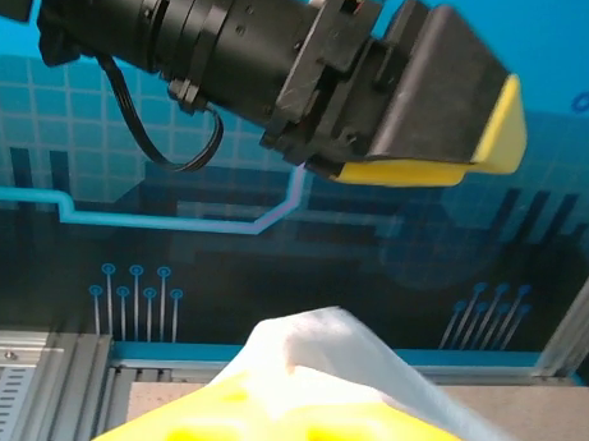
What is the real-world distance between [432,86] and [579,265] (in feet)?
2.333

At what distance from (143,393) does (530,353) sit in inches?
25.18

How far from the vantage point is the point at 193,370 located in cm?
72.1

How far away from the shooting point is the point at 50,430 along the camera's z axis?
58.8cm

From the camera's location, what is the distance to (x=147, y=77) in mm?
522

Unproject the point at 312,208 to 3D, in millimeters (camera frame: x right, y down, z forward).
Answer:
(22, -15, 646)

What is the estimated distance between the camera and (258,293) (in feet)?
2.348

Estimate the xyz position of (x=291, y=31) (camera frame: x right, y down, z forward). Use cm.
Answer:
(-0.1, -7.1, 18.6)

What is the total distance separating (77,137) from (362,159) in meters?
0.459

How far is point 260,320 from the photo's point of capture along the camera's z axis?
74.6cm

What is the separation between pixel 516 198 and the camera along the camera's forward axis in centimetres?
68.1

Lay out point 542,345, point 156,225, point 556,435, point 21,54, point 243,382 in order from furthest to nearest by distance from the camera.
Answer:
1. point 542,345
2. point 556,435
3. point 156,225
4. point 21,54
5. point 243,382

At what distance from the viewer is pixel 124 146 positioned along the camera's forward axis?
563 mm

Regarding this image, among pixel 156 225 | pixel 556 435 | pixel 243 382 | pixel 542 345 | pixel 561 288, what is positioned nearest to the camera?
pixel 243 382

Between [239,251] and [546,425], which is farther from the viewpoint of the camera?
[546,425]

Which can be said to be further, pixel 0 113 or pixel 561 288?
pixel 561 288

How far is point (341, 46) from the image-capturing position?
0.171 meters

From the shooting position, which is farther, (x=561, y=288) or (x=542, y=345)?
(x=542, y=345)

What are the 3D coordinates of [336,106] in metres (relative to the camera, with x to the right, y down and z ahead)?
(0.015, -0.040, 0.178)

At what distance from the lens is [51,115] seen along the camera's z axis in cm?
53.1

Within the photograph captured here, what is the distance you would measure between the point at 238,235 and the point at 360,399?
583 mm

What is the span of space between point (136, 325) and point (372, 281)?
1.142 feet

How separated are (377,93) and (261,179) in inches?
17.12
